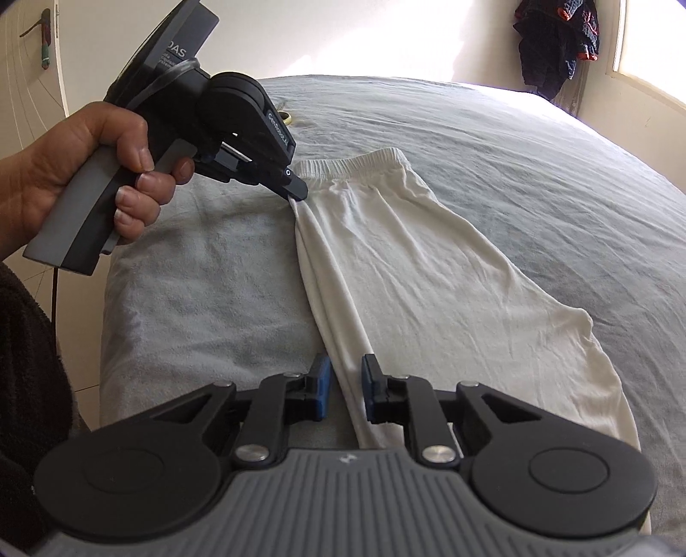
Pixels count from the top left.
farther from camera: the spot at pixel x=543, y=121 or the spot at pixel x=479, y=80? The spot at pixel x=479, y=80.
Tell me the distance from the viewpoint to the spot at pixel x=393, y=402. About 9.5 cm from the camera.
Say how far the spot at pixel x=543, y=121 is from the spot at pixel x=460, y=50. Roughly 124.5 cm in a straight line.
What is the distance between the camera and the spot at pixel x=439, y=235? The depth is 25.6 cm.
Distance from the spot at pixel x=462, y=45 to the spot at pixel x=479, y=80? Roughly 30.1 cm.
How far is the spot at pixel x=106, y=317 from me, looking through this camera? Approximately 18.4 cm.
